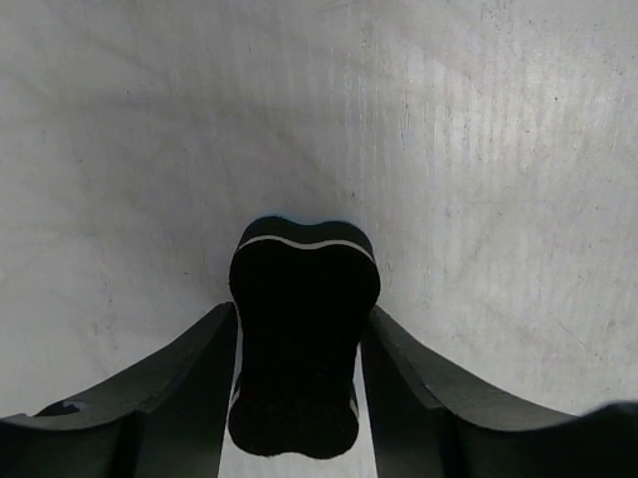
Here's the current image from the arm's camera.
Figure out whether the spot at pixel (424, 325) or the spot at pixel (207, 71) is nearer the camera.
The spot at pixel (207, 71) is closest.

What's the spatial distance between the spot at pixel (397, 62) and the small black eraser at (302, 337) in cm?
7.6 centimeters

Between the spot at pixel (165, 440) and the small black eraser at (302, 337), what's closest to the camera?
the spot at pixel (165, 440)

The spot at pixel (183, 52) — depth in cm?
About 12.7 centimeters.

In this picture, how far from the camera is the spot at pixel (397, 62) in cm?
Estimated at 12.7 centimeters.

